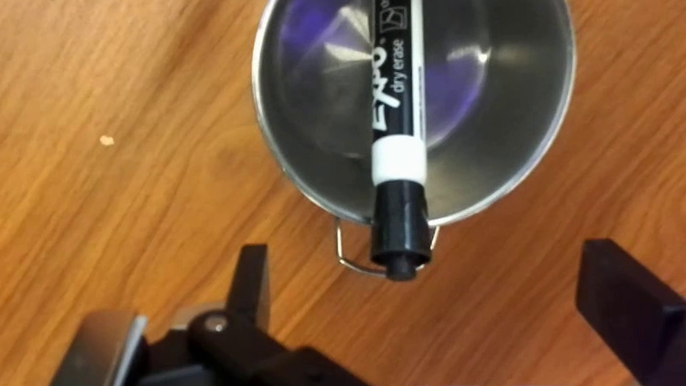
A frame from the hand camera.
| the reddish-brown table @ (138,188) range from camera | 24.5 centimetres. |
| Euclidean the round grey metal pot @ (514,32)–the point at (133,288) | 19.6 centimetres. |
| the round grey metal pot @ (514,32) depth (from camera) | 22.1 centimetres. |
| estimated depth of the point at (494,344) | 27.8 centimetres. |
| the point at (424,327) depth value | 27.3 centimetres. |
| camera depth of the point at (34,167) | 24.0 centimetres. |
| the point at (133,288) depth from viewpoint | 25.9 centimetres. |
